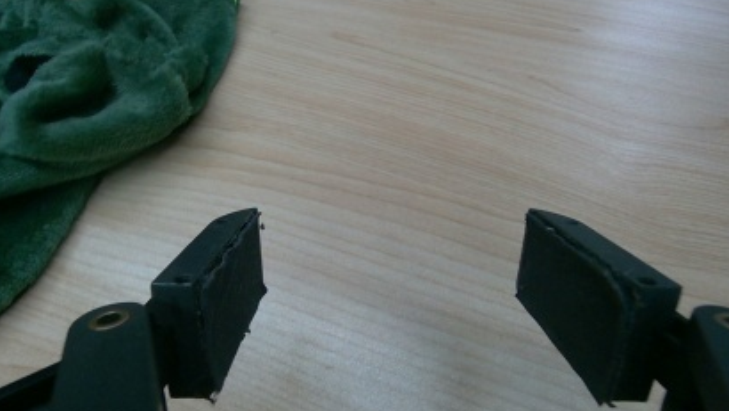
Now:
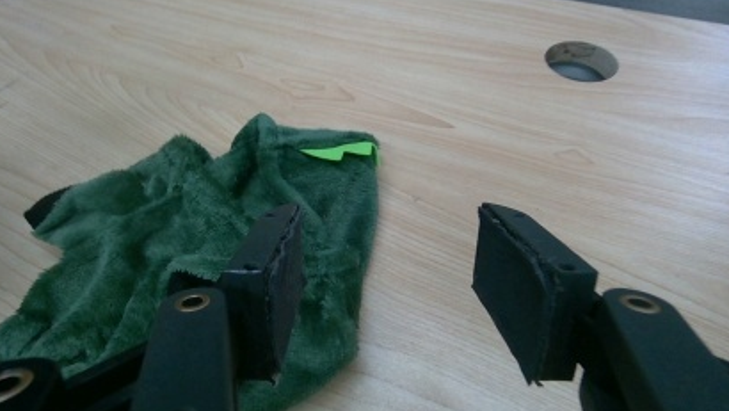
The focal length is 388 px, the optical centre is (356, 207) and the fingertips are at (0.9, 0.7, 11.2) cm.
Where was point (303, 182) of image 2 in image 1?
[157, 3]
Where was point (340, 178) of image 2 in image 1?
[192, 0]
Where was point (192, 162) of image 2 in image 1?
out of view
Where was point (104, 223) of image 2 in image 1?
out of view
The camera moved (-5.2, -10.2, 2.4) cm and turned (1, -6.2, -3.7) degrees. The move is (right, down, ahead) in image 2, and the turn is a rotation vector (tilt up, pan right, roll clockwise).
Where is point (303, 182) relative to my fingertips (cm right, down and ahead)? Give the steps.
In image 1: (157, 3)
Lens distortion: small
With the camera's turn undone = (157, 3) rotated by (-1, 6.2, 3.7) degrees = (221, 10)
Parallax in y = 10 - 182 = -172 px
Pixels from centre = 10 - 207 = -197 px
Depth = (focal length × move down - pixels from centre × move ahead) / parallax = (388 × (-10.2) - (-197) × 2.4) / (-172) = (-3957.6 - (-472.8)) / (-172) = -3484.8 / (-172) = 20.3 cm
Right of the camera = (x - centre x) × depth / focal length = (303 - 356) × 20.3 / 388 = -2.8 cm
Down from the camera = (y - centre y) × depth / focal length = (182 - 207) × 20.3 / 388 = -1.3 cm
Offset = (right, down, depth) - fingertips = (-2.8, -1.3, 20.3) - (0.9, 0.7, 11.2) = (-3.7, -2.0, 9.1) cm
Is that point where the fingertips would close? no
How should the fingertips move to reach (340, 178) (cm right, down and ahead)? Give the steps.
In image 1: (192, 0)
Lens distortion: small
With the camera's turn undone = (192, 0) rotated by (-1, 6.2, 3.7) degrees = (253, 8)
Parallax in y = 8 - 178 = -170 px
Pixels from centre = 8 - 207 = -199 px
Depth = (focal length × move down - pixels from centre × move ahead) / parallax = (388 × (-10.2) - (-199) × 2.4) / (-170) = (-3957.6 - (-477.6)) / (-170) = -3480 / (-170) = 20.5 cm
Right of the camera = (x - centre x) × depth / focal length = (340 - 356) × 20.5 / 388 = -0.8 cm
Down from the camera = (y - centre y) × depth / focal length = (178 - 207) × 20.5 / 388 = -1.5 cm
Offset = (right, down, depth) - fingertips = (-0.8, -1.5, 20.5) - (0.9, 0.7, 11.2) = (-1.7, -2.2, 9.3) cm
Is that point where the fingertips would close? no
